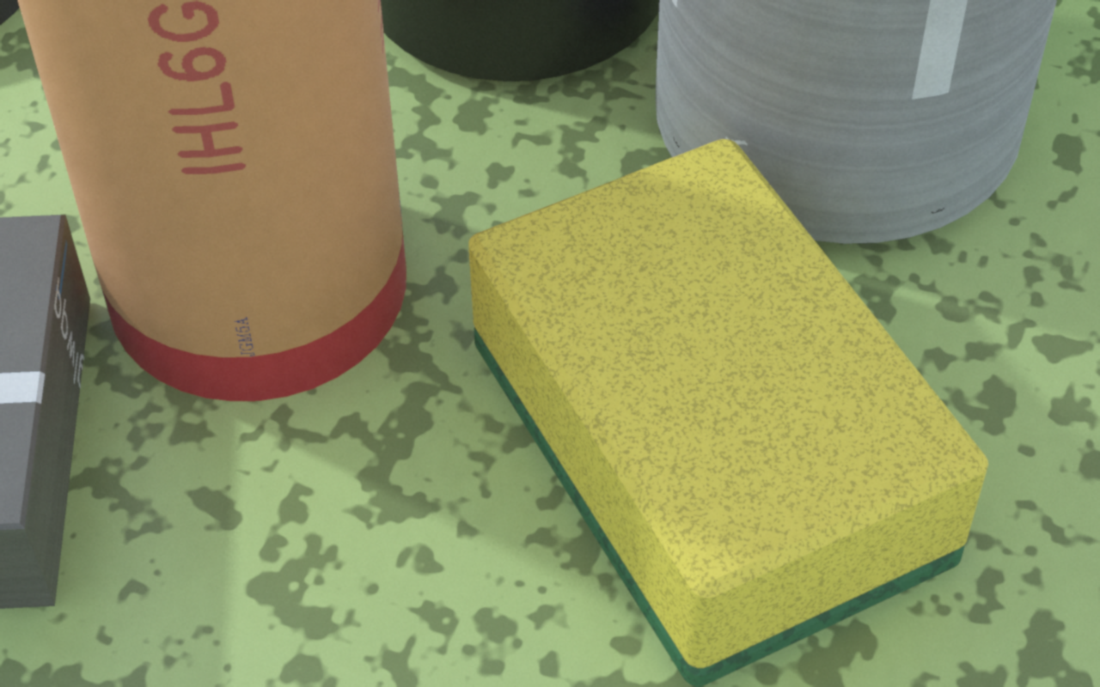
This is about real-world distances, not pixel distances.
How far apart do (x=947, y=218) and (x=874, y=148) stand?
3.4 cm

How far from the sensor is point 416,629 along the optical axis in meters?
0.379

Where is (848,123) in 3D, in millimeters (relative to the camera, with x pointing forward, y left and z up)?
(401, -60, 44)

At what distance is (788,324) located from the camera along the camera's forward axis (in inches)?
14.94

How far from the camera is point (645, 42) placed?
0.477 metres

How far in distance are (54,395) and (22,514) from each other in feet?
0.114

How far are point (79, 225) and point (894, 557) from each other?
194mm

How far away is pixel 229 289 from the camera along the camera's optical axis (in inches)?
15.12

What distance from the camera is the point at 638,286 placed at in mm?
386

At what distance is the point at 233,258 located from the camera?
1.236 ft

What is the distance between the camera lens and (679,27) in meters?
0.415

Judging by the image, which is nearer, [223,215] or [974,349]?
[223,215]

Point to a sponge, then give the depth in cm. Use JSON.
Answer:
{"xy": [721, 408], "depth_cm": 36.7}

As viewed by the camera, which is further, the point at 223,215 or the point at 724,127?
the point at 724,127

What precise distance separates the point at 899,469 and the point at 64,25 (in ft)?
0.540

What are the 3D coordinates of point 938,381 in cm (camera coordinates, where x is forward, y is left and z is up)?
(41.4, -8.0, -0.8)

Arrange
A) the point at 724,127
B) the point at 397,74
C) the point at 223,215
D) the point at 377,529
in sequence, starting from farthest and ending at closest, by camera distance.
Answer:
the point at 397,74
the point at 724,127
the point at 377,529
the point at 223,215

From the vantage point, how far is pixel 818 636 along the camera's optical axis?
377 mm
